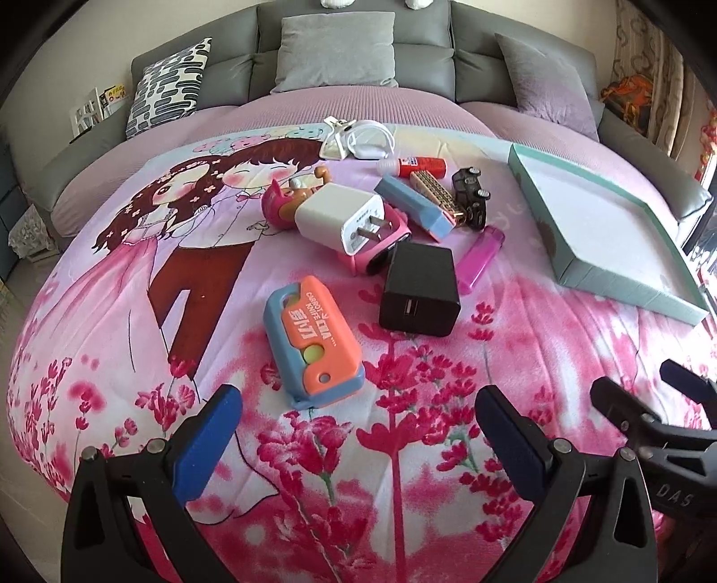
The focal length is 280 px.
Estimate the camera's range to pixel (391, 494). 4.0 inches
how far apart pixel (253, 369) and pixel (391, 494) 3.8 inches
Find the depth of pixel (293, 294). 6.0 inches
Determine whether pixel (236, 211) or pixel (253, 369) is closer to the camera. pixel (253, 369)
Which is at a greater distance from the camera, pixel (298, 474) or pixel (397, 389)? pixel (397, 389)
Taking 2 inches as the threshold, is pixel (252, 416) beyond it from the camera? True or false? true
